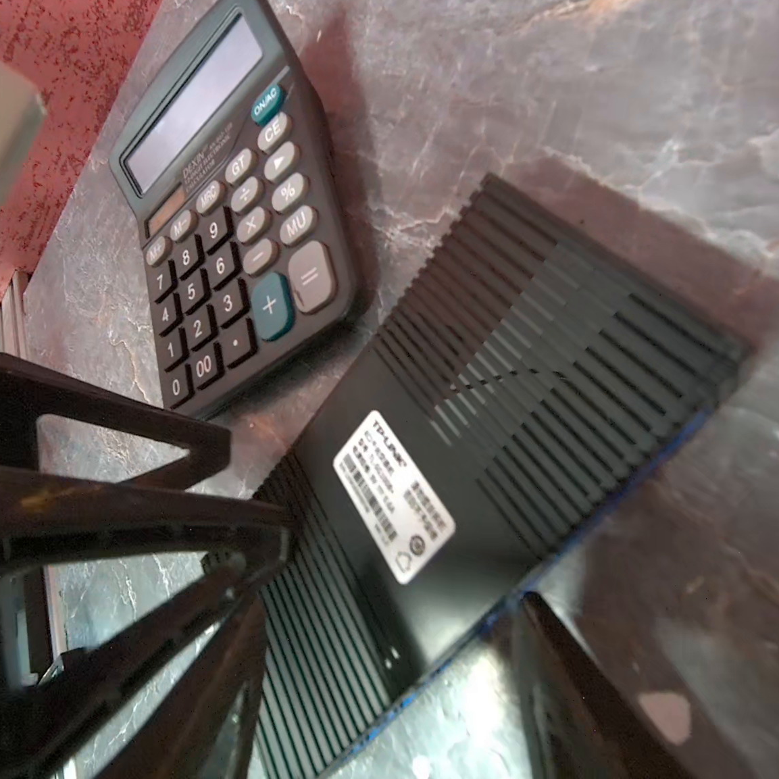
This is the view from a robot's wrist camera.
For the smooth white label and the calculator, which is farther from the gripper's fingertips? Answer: calculator
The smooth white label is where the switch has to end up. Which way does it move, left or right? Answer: left
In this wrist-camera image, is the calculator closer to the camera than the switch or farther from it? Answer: farther
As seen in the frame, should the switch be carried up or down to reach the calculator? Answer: up
